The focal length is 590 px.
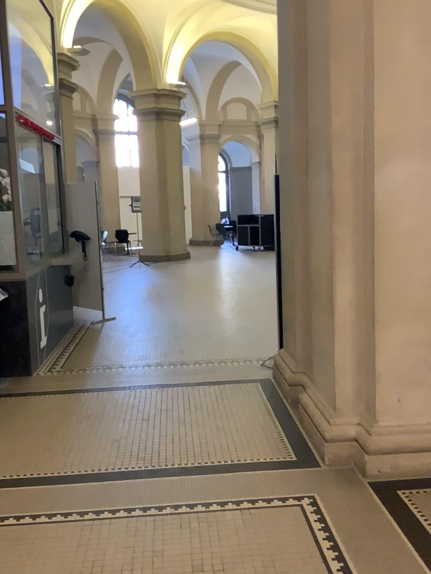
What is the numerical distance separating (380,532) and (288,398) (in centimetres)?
169

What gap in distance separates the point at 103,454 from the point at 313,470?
1.30 meters

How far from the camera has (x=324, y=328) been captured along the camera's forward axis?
3815mm

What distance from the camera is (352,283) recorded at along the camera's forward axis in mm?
3396

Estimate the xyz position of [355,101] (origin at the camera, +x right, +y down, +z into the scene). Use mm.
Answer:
(779, -1033, 3283)

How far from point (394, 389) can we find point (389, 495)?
58 cm

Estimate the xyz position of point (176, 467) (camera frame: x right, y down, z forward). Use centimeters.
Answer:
(-23, 107, 354)

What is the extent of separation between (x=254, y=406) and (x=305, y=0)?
2856mm

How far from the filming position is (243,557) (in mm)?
2632

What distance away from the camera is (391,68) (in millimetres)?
3138

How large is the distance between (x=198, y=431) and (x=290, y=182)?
1.98 metres

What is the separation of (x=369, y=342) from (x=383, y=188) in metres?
0.86

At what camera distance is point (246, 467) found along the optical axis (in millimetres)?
3517

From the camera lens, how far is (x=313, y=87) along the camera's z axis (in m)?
3.91

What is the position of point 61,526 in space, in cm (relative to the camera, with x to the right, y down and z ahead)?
(-75, 117, 294)

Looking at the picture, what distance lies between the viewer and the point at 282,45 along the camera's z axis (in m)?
4.04

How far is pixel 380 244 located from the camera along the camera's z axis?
328 cm

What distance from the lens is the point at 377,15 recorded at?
3.13 meters
